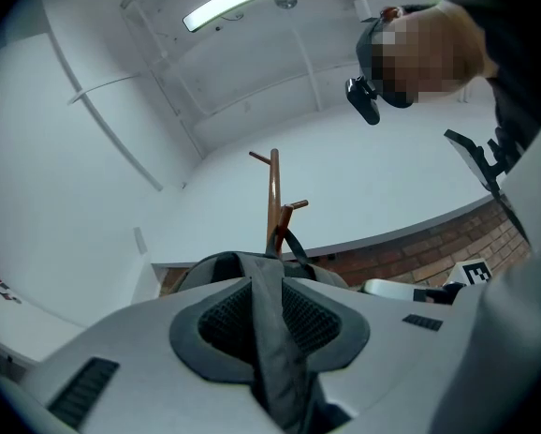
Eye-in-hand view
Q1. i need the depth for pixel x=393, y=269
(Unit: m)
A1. It's roughly 0.466 meters from the lens.

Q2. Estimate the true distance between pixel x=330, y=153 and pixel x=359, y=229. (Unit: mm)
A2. It's about 586 millimeters.

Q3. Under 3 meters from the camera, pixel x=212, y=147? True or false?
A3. true

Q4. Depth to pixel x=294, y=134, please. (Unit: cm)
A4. Roughly 120.1 centimeters.

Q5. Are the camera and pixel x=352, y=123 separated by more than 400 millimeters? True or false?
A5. true

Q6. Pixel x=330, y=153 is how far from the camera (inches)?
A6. About 33.2 inches.

